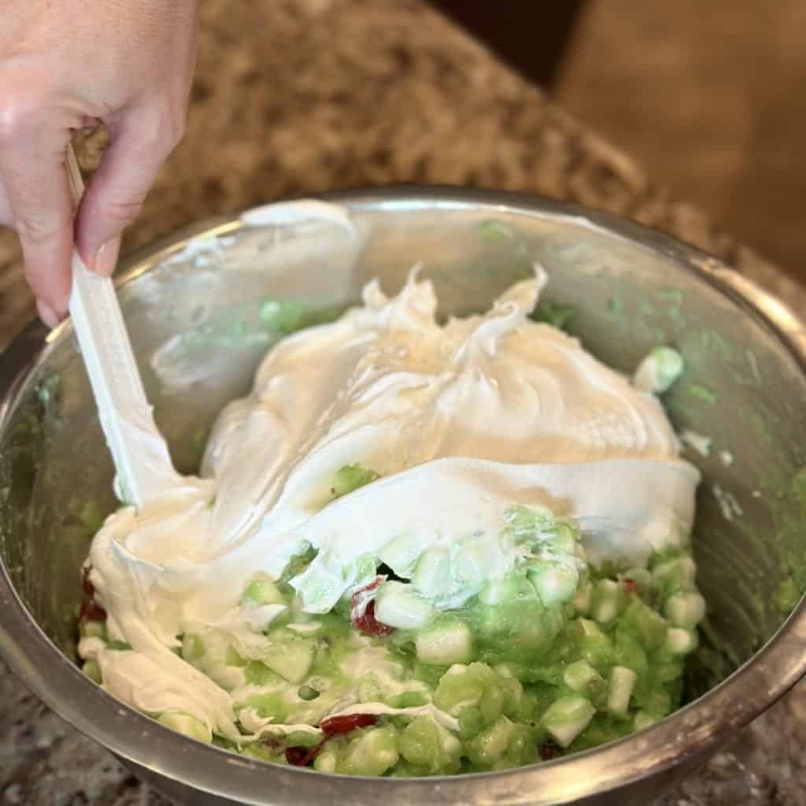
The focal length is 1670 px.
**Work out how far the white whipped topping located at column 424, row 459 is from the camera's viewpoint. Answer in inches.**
Approx. 24.2 in

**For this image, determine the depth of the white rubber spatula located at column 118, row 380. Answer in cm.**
Approx. 62.1 cm

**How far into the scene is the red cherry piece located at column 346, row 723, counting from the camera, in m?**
Approx. 0.568 m

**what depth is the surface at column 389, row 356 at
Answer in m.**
Approx. 0.657 m

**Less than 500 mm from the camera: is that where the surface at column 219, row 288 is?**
Nope

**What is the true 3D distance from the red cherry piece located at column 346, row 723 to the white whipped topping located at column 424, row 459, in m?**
Approx. 0.103 m

